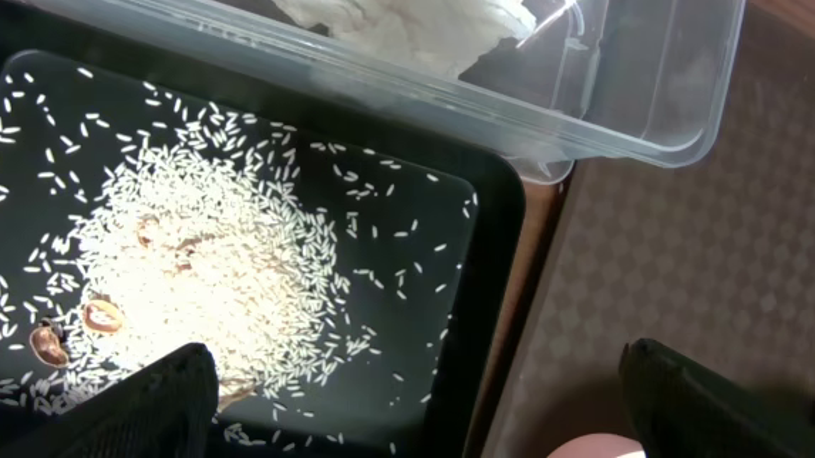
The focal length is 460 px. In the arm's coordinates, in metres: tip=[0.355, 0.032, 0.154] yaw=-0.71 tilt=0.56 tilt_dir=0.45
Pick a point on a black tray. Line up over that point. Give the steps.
Black tray: pixel (3, 29)
Spot straight below the gripper: (342, 279)
Offset right in the picture ≈ -0.154 m
Offset up in the picture ≈ 0.116 m
Picture right, in the arm's axes = (cos(yaw), sin(yaw)) = (cos(-0.71), sin(-0.71)) = (0.758, -0.652)
Picture up, in the arm's axes = (-sin(yaw), cos(yaw)) = (0.652, 0.758)
Move = offset right × picture right + offset up × picture up = -0.154 × (0.758, -0.652) + 0.116 × (0.652, 0.758) = (-0.041, 0.188) m
Target = tip + move = (0.355, 0.032) + (-0.041, 0.188) = (0.314, 0.220) m
Length of the move = √((-0.041)² + 0.188²) = 0.192 m
Lined up to begin with (within 0.02 m)? 0.192 ≥ 0.02, so no
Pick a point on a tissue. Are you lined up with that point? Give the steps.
Tissue: pixel (420, 3)
Spot straight below the gripper: (342, 279)
Offset right in the picture ≈ 0.034 m
Offset up in the picture ≈ 0.143 m
Picture right, in the arm's axes = (cos(yaw), sin(yaw)) = (cos(-0.71), sin(-0.71)) = (0.758, -0.652)
Picture up, in the arm's axes = (-sin(yaw), cos(yaw)) = (0.652, 0.758)
Move = offset right × picture right + offset up × picture up = 0.034 × (0.758, -0.652) + 0.143 × (0.652, 0.758) = (0.119, 0.086) m
Target = tip + move = (0.355, 0.032) + (0.119, 0.086) = (0.474, 0.118) m
Length of the move = √(0.119² + 0.086²) = 0.147 m
Lined up (within 0.02 m)? 0.147 ≥ 0.02, so no
